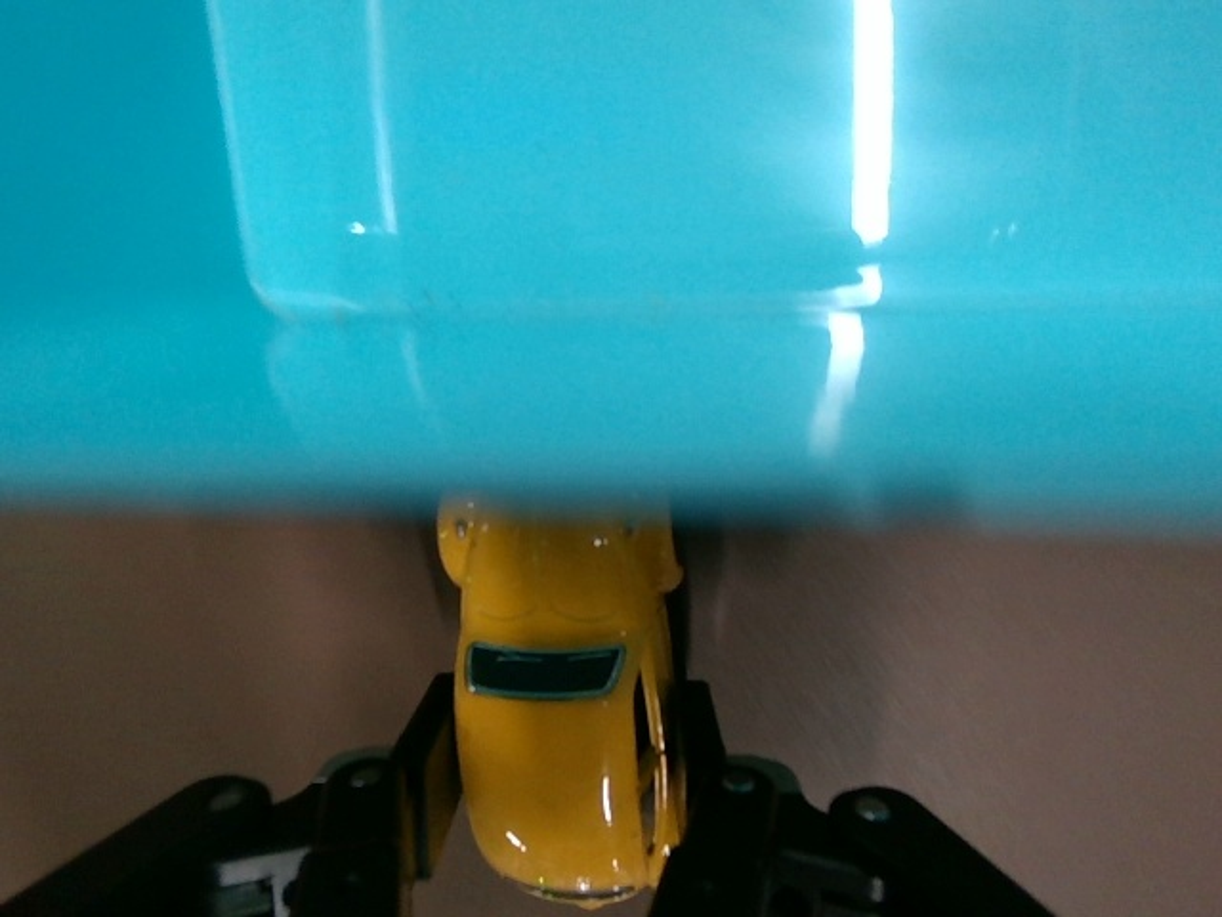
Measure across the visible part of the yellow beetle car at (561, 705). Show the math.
Actual size ~ 3.7 cm
Edges: (454, 708), (662, 704)
Size in the image = sqrt((662 - 454)**2 + (708 - 704)**2) = 208 px
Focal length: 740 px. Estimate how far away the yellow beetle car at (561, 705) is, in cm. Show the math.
Depth = focal length * actual size / size in the image = 740 * 3.7 / 208 = 13.2 cm
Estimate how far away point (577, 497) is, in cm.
14.2
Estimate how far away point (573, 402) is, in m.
0.152
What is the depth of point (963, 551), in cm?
15.6
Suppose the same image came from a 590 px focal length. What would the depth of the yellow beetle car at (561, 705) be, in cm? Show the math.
Depth = focal length * actual size / size in the image = 590 * 3.7 / 208 = 10.5 cm
